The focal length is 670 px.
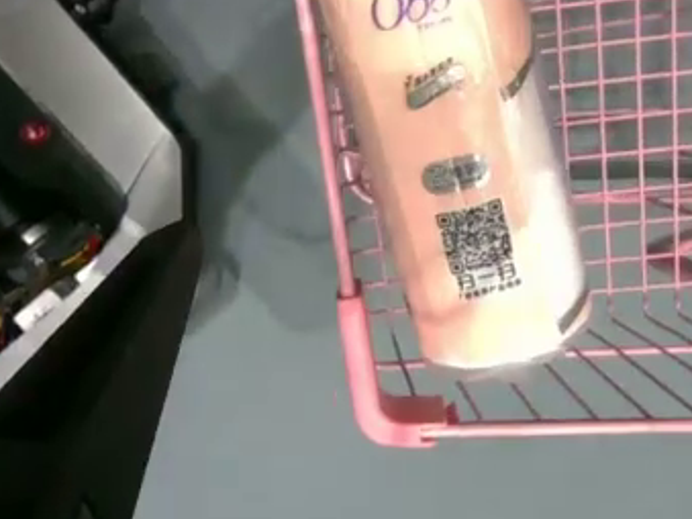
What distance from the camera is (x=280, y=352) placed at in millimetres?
1060

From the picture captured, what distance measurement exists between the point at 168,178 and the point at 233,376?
1.406 ft

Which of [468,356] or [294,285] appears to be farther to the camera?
[294,285]

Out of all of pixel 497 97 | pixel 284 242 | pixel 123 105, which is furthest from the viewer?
pixel 284 242

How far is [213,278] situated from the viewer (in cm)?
102.6

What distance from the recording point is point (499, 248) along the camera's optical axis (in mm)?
262

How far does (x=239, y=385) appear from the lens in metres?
1.079

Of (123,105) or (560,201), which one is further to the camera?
(123,105)

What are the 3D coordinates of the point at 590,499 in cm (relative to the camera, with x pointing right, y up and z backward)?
(39.4, -39.0, -106.3)

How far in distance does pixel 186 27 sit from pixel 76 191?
0.302 metres

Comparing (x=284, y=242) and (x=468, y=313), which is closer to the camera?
(x=468, y=313)

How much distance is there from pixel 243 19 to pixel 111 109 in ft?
0.933

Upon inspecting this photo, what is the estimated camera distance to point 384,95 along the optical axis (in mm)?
263

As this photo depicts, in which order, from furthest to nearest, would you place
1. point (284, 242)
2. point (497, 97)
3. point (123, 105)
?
1. point (284, 242)
2. point (123, 105)
3. point (497, 97)

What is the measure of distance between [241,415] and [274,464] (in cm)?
10.2

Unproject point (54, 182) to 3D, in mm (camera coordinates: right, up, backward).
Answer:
(-316, 82, -755)

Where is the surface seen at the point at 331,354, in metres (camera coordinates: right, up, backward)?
(-0.025, -0.150, -1.058)

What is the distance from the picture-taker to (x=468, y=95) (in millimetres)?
252

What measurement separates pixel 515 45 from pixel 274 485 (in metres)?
1.000

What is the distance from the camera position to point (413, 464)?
1084 millimetres

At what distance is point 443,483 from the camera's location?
42.78 inches

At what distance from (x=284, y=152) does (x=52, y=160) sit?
0.321 metres

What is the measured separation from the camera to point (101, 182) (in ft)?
2.466
